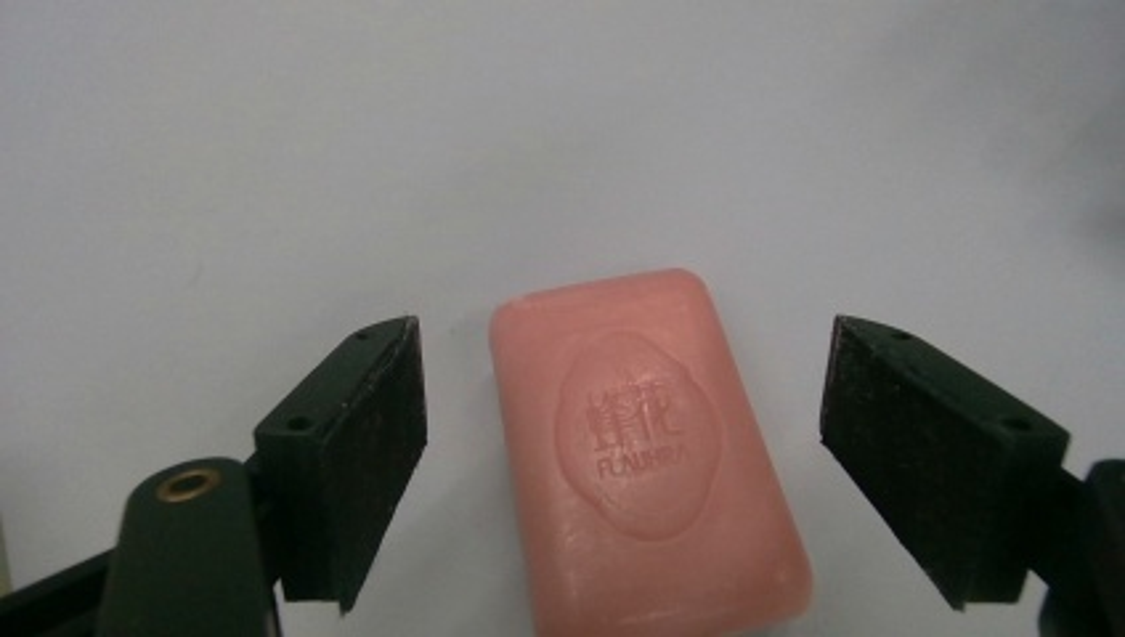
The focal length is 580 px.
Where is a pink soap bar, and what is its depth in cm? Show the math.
Pixel: (667, 553)
Edges: (515, 482), (763, 440)
Apparent size = sqrt((763 - 515)^2 + (482 - 440)^2) = 252 px
Real size ≈ 5.0 cm
Depth = focal length * real size / apparent size = 580 * 5.0 / 252 = 11.5 cm
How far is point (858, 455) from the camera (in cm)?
8.8
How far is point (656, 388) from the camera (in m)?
0.12
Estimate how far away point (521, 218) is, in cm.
17.8
